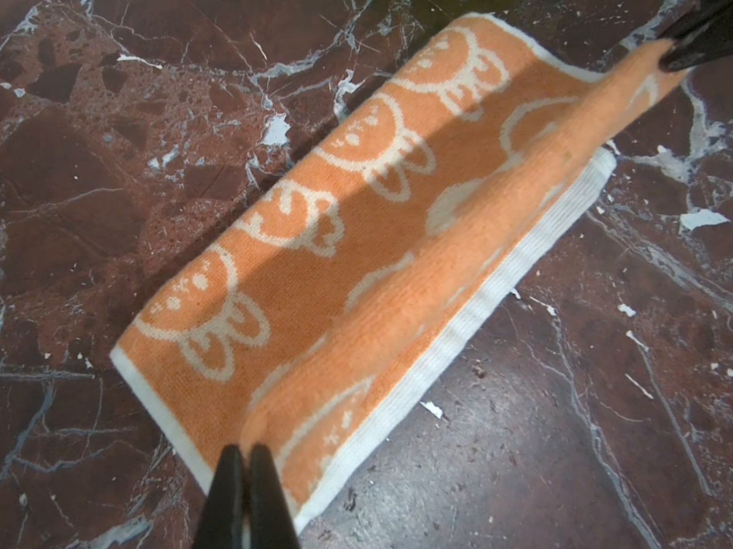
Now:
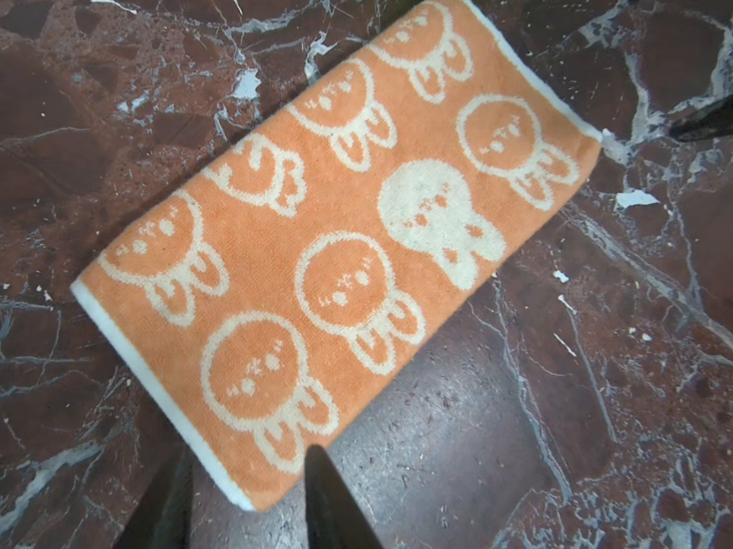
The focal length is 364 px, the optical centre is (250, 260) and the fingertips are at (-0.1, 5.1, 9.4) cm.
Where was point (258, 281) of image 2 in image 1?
[302, 327]
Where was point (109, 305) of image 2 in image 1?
[143, 364]
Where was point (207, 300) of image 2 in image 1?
[247, 351]
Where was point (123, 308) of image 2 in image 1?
[157, 365]
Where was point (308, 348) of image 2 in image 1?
[357, 398]
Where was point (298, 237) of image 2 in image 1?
[340, 277]
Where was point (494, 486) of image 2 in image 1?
out of view
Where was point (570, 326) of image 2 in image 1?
[643, 365]
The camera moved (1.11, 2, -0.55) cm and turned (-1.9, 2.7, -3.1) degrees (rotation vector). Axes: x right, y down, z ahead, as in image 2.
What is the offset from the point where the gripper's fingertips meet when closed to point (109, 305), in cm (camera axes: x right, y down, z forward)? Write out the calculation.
In image 1: (143, 364)
Lens distortion: small, but non-square pixels can throw off triangulation
Estimated depth ≈ 15.5 cm
Right of the camera = (x - centre x) · depth / focal length = (109 - 250) · 15.5 / 364 = -6.0 cm
Down from the camera = (y - centre y) · depth / focal length = (305 - 260) · 15.5 / 364 = 1.9 cm
Offset = (right, down, depth) - fingertips = (-6.0, 1.9, 15.5) - (-0.1, 5.1, 9.4) = (-5.9, -3.2, 6.1) cm
If I closed now, would that point be between the fingertips? no
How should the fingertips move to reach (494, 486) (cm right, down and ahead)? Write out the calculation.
In image 1: out of view, so can't triangulate
Estimated depth ≈ 18.0 cm
Right of the camera ≈ 12.1 cm
Down from the camera ≈ 10.5 cm
Offset = (right, down, depth) - fingertips = (12.1, 10.5, 18.0) - (-0.1, 5.1, 9.4) = (12.2, 5.4, 8.6) cm
If I closed now, would that point be between the fingertips? no
